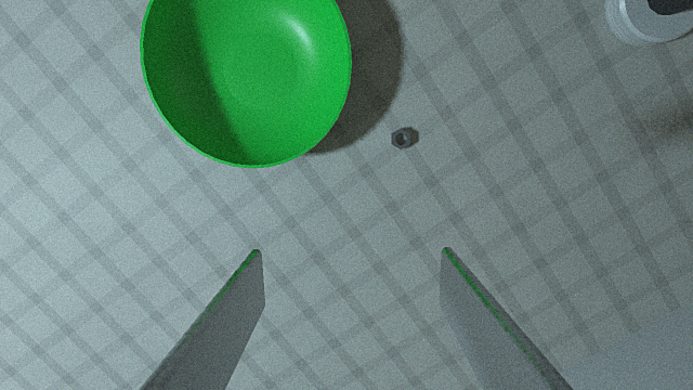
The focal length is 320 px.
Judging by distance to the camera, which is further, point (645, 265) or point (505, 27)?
point (645, 265)

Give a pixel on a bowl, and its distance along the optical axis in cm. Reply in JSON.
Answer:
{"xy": [247, 75], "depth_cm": 33.3}

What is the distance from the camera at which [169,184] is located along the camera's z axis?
0.363m

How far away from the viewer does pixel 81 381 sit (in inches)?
16.61

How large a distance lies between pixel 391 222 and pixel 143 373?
37.8cm

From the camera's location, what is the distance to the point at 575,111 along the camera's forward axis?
1.124ft

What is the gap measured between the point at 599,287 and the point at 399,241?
0.250 m

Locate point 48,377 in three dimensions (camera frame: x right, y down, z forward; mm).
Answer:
(-391, 239, 421)

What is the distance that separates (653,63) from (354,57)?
309 mm

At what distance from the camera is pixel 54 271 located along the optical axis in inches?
15.27

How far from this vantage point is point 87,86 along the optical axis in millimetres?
341

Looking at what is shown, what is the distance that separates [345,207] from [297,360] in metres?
0.212

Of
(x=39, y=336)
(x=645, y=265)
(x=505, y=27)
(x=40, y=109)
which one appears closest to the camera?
(x=505, y=27)

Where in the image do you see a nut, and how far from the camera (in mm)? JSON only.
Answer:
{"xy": [406, 139], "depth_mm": 343}

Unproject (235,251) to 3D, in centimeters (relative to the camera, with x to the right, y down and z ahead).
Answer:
(-13.2, 6.7, 38.0)

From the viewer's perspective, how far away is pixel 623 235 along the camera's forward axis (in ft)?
1.222

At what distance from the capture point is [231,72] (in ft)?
1.092

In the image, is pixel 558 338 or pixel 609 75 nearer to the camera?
pixel 609 75

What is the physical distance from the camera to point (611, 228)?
371mm
